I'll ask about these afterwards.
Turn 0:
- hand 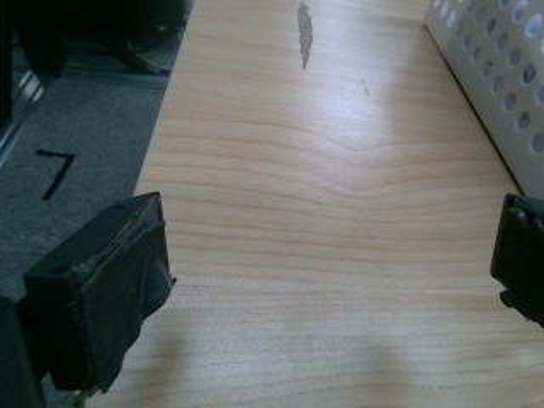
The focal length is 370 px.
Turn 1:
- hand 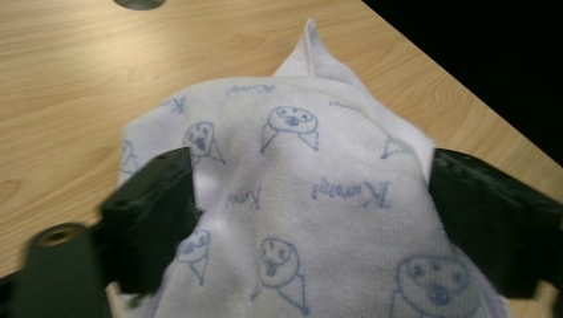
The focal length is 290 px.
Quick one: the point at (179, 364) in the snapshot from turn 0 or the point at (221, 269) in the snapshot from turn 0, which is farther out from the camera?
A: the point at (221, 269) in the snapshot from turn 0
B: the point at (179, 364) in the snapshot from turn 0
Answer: A
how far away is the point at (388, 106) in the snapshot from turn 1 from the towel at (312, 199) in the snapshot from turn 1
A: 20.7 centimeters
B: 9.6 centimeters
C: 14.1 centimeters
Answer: A
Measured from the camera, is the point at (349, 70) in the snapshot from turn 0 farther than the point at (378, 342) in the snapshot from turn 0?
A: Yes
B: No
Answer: A
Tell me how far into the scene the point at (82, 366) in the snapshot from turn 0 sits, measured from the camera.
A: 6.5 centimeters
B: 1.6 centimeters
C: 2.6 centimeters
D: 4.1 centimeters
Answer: A
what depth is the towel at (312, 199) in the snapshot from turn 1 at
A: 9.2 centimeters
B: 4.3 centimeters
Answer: A
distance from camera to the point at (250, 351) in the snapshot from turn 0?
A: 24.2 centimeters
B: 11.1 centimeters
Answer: B
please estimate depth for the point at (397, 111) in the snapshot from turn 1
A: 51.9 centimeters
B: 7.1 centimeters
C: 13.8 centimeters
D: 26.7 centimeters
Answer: D
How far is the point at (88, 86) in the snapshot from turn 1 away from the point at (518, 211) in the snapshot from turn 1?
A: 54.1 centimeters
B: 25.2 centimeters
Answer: B
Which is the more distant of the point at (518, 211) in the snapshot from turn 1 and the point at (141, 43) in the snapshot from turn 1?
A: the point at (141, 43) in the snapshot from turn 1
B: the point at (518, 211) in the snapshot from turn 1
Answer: A
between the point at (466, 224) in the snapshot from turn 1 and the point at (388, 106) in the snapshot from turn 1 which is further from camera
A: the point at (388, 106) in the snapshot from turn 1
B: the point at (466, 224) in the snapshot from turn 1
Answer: A
